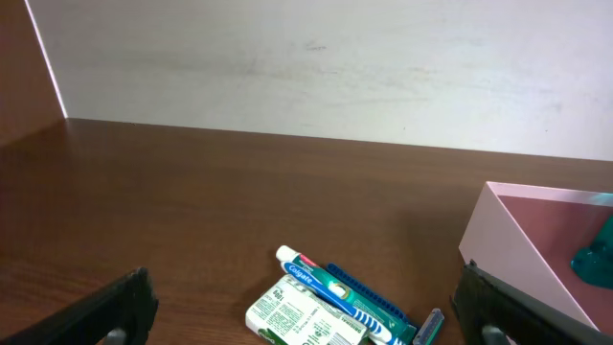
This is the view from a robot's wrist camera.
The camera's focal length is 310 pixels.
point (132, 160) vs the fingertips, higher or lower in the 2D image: higher
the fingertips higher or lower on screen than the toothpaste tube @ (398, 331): higher
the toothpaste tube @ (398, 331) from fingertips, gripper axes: 7.7 cm to the right, 15.9 cm down, 10.3 cm forward
